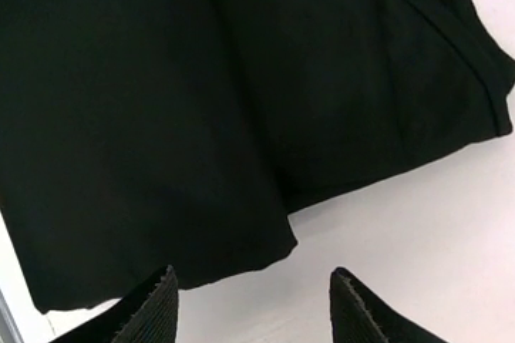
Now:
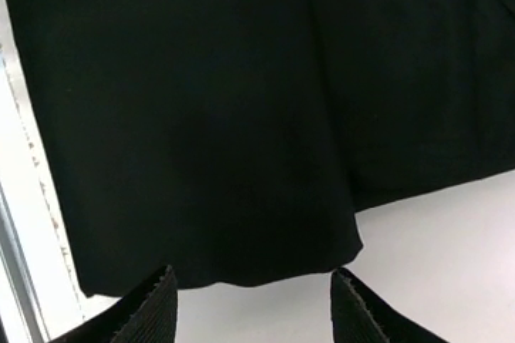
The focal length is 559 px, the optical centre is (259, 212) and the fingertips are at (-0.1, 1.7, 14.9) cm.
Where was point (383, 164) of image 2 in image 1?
[310, 166]
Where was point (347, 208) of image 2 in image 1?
[278, 210]
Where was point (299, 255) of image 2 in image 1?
[235, 256]
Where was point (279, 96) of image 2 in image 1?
[201, 114]
